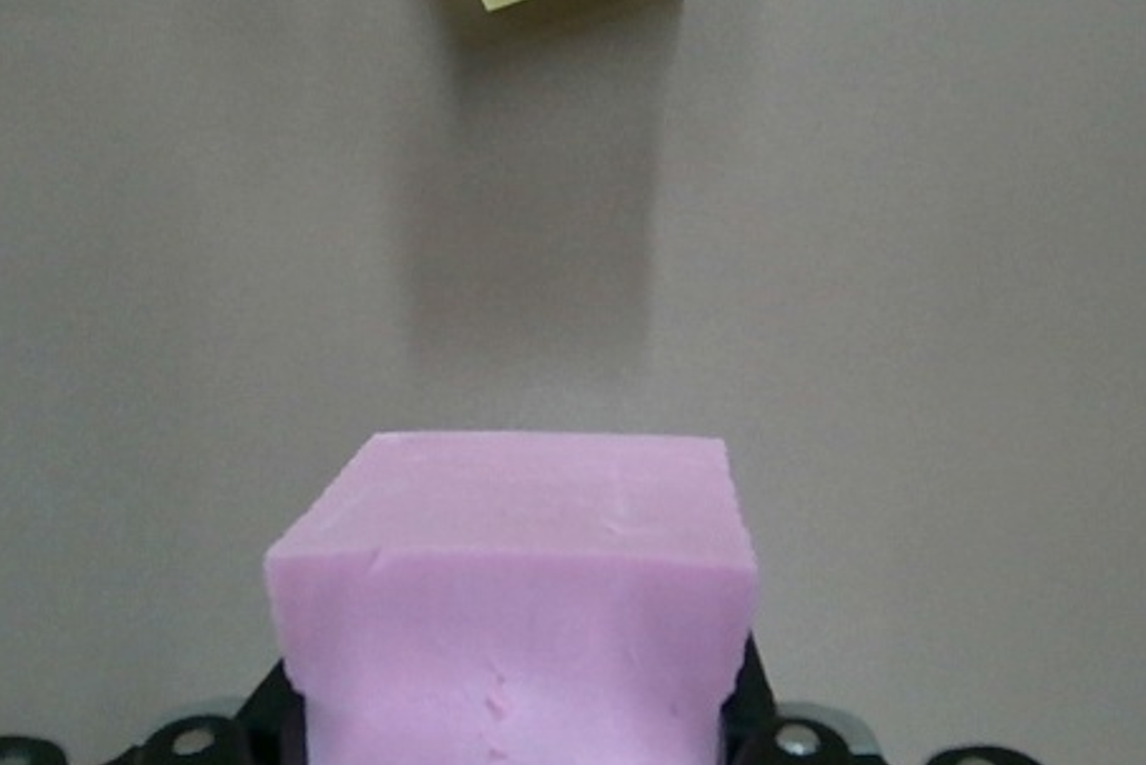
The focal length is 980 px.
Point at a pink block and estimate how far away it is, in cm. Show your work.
Pixel: (513, 609)
Edges: (289, 671), (735, 671)
Size in the image = 735 - 289 = 446 px
True size: about 5.8 cm
Depth = focal length * true size / size in the image = 980 * 5.8 / 446 = 12.7 cm
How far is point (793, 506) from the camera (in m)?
0.290
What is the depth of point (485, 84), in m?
0.264
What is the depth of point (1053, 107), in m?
0.271
